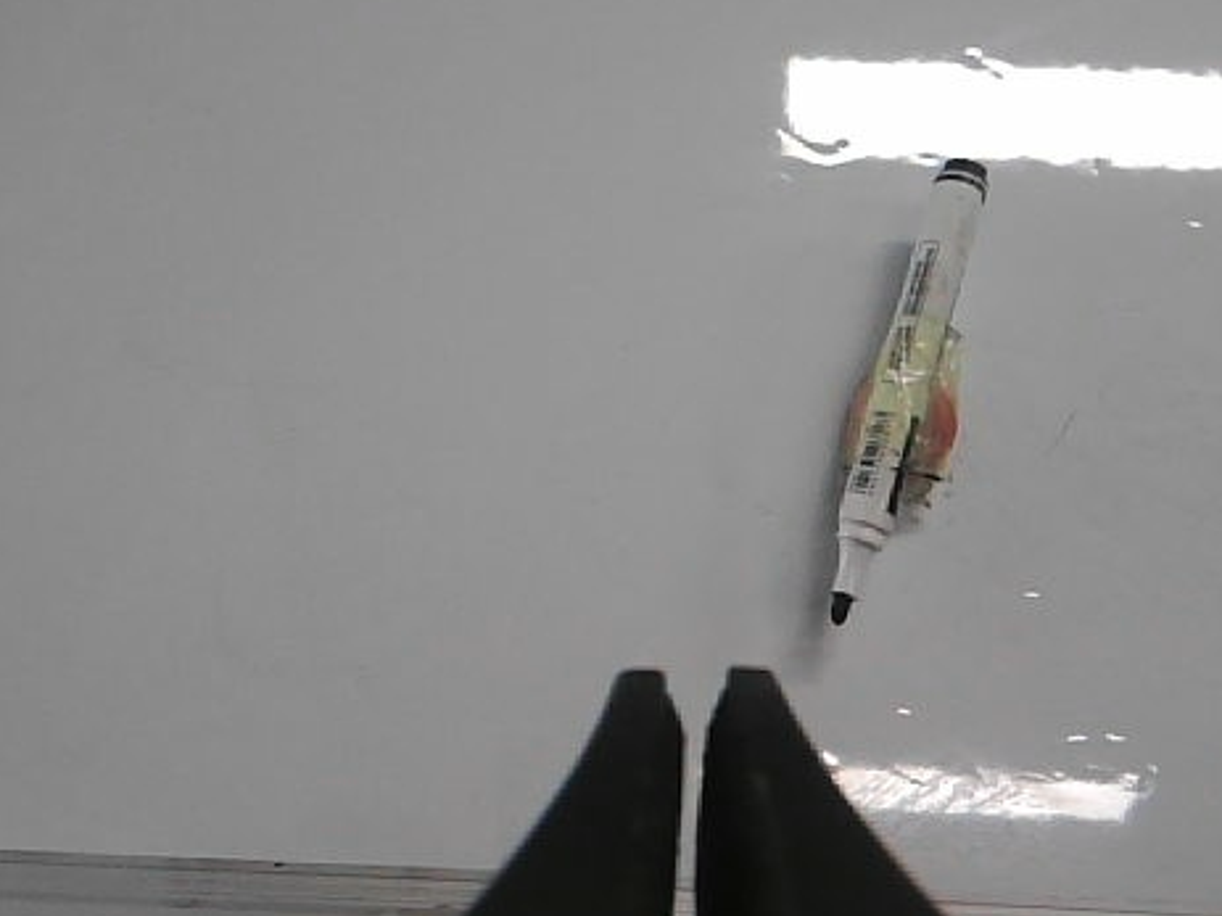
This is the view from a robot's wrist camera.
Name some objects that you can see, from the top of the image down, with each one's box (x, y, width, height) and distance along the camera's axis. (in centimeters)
- white marker pen: [831, 158, 156, 468], 35.2 cm
- small orange-brown object: [842, 335, 119, 172], 35.1 cm

